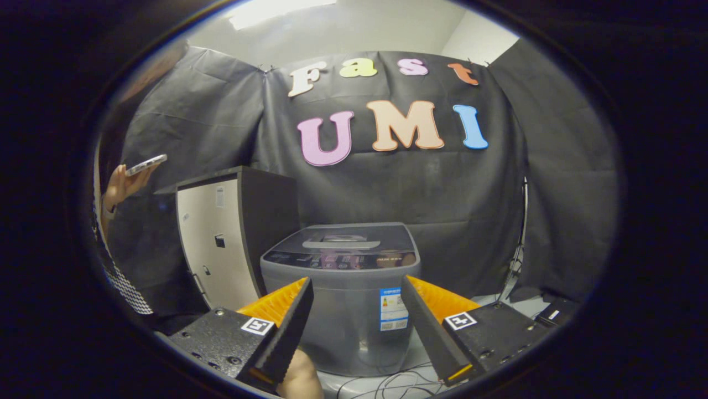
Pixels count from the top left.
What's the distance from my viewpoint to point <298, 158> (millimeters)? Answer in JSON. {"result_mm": 870}
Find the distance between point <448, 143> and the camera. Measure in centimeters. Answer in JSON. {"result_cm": 75}
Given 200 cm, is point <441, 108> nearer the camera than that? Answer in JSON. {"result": true}
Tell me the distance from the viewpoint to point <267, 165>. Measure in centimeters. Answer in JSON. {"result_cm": 88}
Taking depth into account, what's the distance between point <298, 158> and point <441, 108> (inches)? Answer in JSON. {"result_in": 32}
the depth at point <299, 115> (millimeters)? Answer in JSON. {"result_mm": 866}
